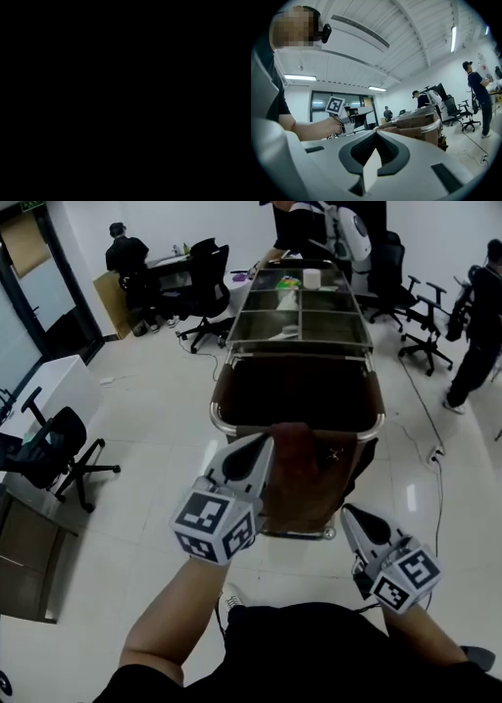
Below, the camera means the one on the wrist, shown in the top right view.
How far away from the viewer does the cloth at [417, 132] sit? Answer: 0.183 m
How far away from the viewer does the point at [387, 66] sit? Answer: 2.231 m
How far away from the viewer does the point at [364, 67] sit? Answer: 2.100 m
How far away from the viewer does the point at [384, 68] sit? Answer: 2.307 m
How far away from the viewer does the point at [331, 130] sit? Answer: 0.189 m
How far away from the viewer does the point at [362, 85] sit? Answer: 3.223 m
